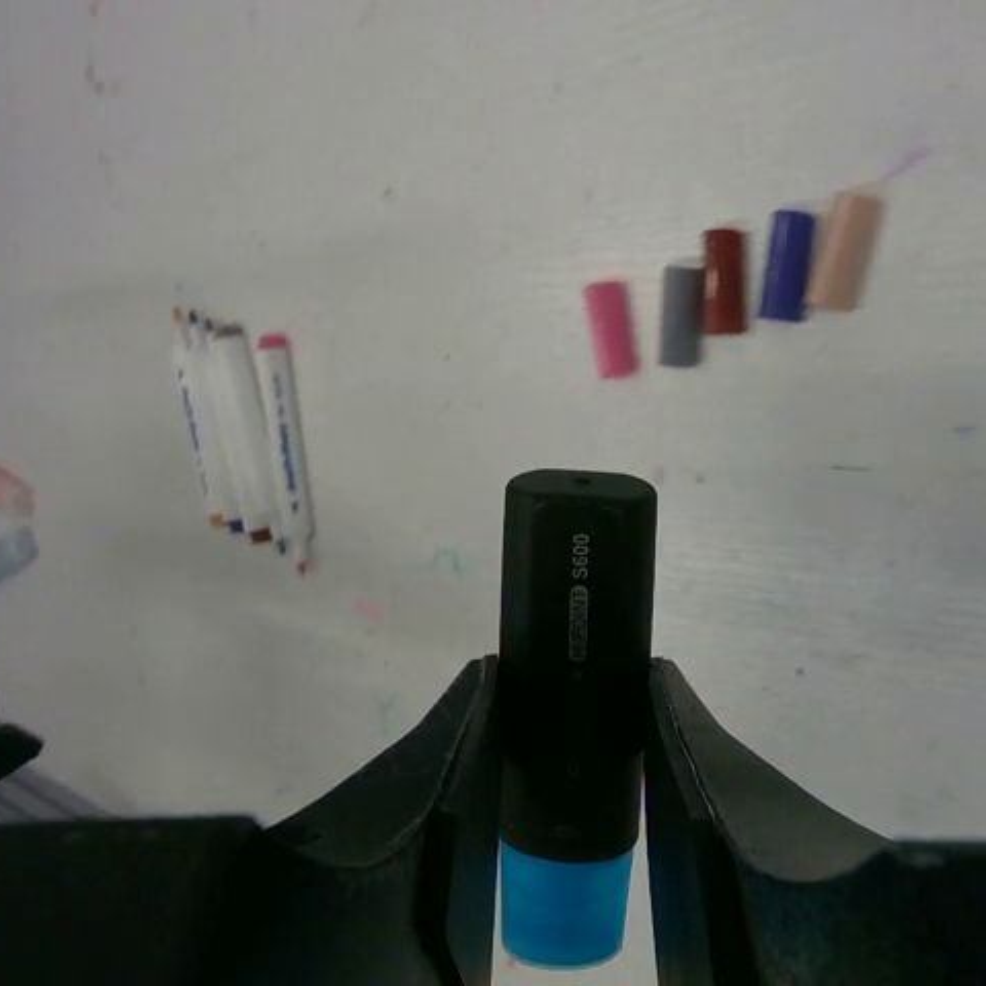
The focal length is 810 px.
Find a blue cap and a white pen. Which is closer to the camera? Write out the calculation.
Blue cap: pixel (791, 226), depth ≈ 22.3 cm
White pen: pixel (274, 350), depth ≈ 36.5 cm
Depths: 22.3 < 36.5
Closer: blue cap
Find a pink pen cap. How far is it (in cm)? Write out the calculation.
Location: (602, 296)
Opposite edges: (604, 282), (619, 376)
Size in the image = √((619 - 604)² + (376 - 282)²) = 95 px
Real size ≈ 3.1 cm
Depth = focal length × real size / size in the image = 810 × 3.1 / 95 = 26.4 cm
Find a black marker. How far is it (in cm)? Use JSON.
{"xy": [580, 528], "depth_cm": 12.6}
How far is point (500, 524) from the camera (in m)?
0.31
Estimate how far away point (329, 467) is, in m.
0.37
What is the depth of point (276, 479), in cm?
38.2
